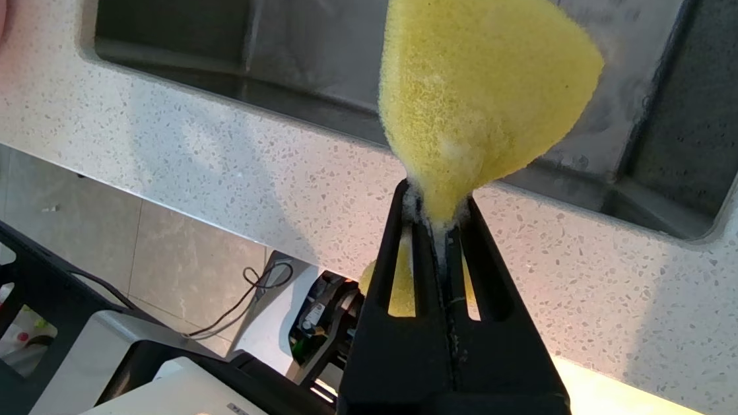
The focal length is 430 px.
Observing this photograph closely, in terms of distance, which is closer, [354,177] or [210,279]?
[354,177]

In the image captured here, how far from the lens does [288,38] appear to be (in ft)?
1.787

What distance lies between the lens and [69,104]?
0.387 meters

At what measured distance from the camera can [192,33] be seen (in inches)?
18.58

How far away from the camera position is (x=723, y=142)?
10.86 inches

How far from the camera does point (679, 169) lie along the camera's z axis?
0.326m

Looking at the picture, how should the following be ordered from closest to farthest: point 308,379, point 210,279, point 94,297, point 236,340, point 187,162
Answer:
point 187,162 < point 94,297 < point 308,379 < point 236,340 < point 210,279

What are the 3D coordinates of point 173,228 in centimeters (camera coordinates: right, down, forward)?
(-68.3, 7.5, 151.8)

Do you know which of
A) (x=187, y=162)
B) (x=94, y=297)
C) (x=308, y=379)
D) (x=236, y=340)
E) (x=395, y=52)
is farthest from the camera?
(x=236, y=340)

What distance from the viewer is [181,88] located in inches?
13.79

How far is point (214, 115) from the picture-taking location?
0.342m

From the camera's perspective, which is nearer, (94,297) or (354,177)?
(354,177)

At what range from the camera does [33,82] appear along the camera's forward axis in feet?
1.296

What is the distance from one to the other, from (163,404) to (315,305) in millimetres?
737

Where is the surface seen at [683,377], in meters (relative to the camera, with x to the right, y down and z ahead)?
(0.206, 0.112, 0.265)

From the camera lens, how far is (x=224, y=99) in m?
0.342

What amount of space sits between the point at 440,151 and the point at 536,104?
0.026 meters

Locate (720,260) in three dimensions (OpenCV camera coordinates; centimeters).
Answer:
(21.8, 3.3, 25.0)

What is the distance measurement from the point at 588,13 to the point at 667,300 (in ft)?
1.089

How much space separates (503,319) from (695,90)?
0.376 meters

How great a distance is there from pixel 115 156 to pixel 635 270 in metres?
0.418

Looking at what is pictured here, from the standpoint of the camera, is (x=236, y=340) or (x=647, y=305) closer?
(x=647, y=305)

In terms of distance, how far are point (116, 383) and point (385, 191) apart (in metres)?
0.330
